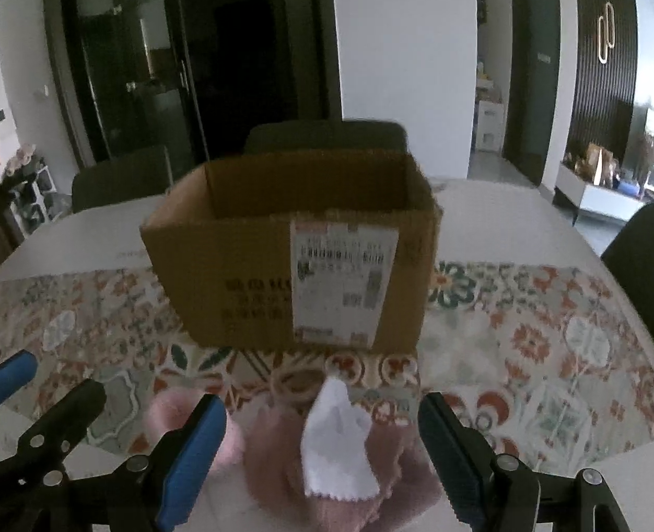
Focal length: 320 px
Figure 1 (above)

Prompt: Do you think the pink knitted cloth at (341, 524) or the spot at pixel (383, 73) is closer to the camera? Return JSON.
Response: {"result": "pink knitted cloth at (341, 524)"}

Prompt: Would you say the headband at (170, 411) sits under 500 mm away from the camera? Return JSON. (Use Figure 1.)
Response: {"result": true}

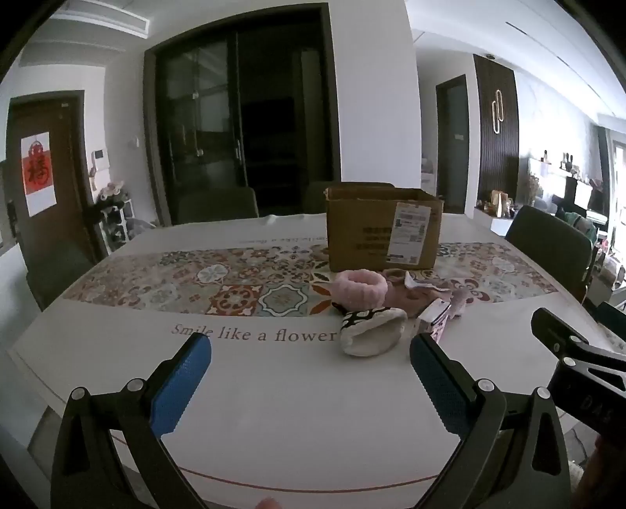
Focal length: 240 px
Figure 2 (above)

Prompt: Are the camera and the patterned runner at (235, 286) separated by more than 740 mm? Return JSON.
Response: {"result": false}

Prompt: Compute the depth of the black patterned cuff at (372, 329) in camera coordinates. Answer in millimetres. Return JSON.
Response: {"result_mm": 297}

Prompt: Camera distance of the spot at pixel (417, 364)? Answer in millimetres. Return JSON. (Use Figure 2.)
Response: {"result_mm": 95}

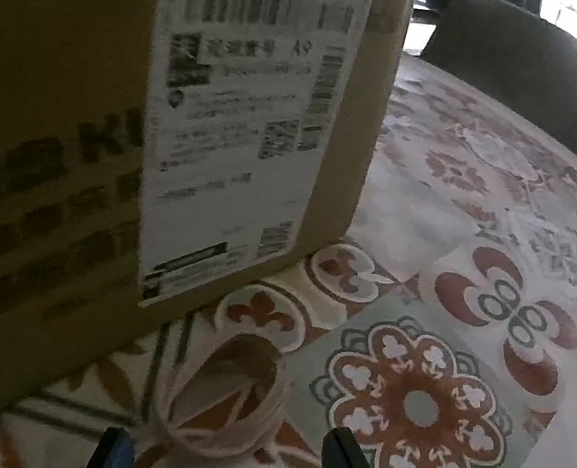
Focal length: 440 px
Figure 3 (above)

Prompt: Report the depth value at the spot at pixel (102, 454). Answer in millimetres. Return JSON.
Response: {"result_mm": 89}

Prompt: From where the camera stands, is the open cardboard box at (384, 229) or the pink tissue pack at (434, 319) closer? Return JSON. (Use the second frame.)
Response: {"result": "pink tissue pack"}

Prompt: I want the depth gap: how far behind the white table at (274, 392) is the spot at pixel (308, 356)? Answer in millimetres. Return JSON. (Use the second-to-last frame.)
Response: {"result_mm": 50}

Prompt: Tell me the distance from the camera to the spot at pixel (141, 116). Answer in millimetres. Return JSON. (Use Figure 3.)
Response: {"result_mm": 102}

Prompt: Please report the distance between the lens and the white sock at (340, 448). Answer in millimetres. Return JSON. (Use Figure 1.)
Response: {"result_mm": 202}

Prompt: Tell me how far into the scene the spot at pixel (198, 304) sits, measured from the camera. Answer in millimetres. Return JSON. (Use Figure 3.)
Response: {"result_mm": 170}

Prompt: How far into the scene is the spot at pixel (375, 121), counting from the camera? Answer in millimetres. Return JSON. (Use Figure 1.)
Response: {"result_mm": 648}

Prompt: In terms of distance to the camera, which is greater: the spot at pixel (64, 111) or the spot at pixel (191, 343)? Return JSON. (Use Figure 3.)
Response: {"result": "spot at pixel (191, 343)"}

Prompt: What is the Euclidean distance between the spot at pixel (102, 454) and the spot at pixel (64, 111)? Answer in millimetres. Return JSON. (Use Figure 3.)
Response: {"result_mm": 83}

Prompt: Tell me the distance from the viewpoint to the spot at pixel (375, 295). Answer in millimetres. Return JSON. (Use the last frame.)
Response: {"result_mm": 201}

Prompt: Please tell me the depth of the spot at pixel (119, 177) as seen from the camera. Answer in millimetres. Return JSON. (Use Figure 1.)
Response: {"result_mm": 726}

